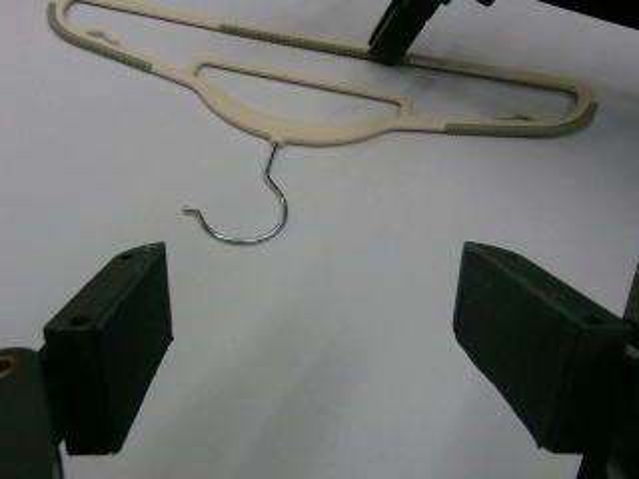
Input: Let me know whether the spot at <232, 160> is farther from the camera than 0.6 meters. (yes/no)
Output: no
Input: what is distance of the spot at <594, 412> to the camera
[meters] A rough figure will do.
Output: 0.07 meters
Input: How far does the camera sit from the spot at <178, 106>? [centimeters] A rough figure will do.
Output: 27 centimeters
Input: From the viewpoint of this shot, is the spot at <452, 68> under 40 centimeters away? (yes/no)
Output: yes
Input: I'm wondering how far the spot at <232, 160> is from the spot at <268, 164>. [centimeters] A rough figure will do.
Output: 2 centimeters
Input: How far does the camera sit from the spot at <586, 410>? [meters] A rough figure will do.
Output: 0.07 meters
